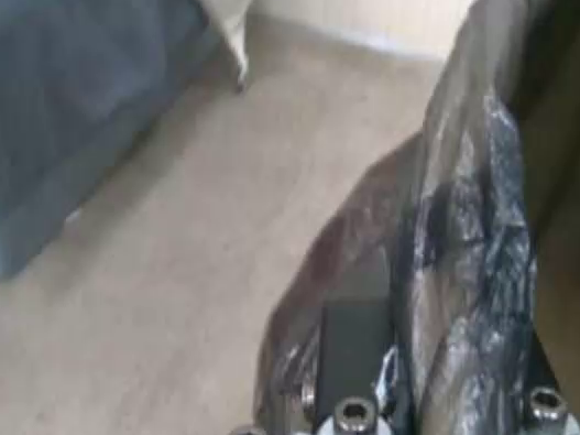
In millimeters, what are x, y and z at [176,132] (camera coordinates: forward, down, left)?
(912, -99, 177)

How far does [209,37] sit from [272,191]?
0.259 meters

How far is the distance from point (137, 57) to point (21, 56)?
0.199 meters

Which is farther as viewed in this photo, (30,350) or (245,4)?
(245,4)

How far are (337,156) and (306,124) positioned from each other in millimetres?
87

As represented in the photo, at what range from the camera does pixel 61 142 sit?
2.080 feet

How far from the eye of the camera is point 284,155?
0.898 meters

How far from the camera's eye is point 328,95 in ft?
3.435

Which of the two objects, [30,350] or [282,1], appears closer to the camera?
[30,350]

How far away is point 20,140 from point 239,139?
0.398m

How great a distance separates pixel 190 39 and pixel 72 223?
0.286 meters

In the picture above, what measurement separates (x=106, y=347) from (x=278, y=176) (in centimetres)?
34.3

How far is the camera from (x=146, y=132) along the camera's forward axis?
0.899 metres

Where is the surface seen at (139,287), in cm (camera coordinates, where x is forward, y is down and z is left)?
(68.0, 6.6, 18.0)

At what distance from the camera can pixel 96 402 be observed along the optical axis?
1.870 feet

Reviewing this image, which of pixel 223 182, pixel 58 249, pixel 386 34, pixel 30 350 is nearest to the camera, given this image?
pixel 30 350

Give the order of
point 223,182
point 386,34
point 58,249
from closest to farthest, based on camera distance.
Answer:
point 58,249 → point 223,182 → point 386,34

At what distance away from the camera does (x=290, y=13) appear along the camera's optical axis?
1.226 metres

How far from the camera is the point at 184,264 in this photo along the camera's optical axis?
2.340ft

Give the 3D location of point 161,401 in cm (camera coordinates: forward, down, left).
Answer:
(57.5, 14.5, 13.2)

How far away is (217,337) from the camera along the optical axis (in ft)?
2.094

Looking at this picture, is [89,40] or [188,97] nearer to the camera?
[89,40]

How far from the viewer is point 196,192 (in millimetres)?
815
